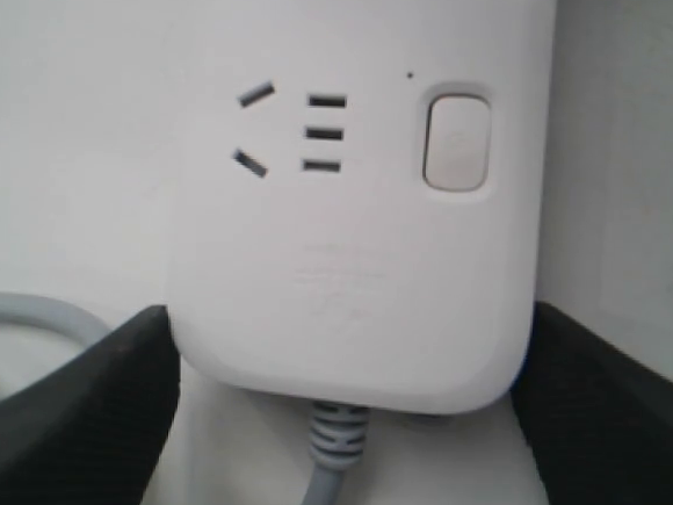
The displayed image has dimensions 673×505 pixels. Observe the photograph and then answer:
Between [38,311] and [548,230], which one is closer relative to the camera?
[548,230]

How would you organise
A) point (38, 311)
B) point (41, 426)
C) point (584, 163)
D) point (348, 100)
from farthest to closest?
1. point (38, 311)
2. point (584, 163)
3. point (348, 100)
4. point (41, 426)

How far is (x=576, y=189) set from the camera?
12.4 centimetres

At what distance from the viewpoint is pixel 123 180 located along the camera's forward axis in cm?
14.7

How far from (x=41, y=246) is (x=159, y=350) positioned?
0.076 metres

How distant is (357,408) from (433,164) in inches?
1.99

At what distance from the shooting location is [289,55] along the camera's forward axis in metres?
0.104

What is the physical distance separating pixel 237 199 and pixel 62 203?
69 millimetres

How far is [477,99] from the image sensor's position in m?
0.103

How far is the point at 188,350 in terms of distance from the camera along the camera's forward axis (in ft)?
0.354

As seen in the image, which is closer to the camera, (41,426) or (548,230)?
(41,426)

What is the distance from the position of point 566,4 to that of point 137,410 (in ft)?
0.390

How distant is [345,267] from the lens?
4.02 inches

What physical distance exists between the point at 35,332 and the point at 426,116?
0.115 metres

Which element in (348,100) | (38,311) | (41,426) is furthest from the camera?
(38,311)

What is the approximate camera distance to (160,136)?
0.145 meters

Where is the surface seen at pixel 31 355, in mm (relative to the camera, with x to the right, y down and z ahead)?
(-78, 26, 151)

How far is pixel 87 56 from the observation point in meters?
0.150

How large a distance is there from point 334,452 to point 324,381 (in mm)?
23

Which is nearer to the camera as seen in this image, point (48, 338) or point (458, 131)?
point (458, 131)

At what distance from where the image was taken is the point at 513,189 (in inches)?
4.01

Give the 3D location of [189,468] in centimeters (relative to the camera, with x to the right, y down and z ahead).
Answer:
(-3.5, 5.1, 14.2)

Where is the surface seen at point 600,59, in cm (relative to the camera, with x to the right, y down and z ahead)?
(5.8, -4.2, 12.3)
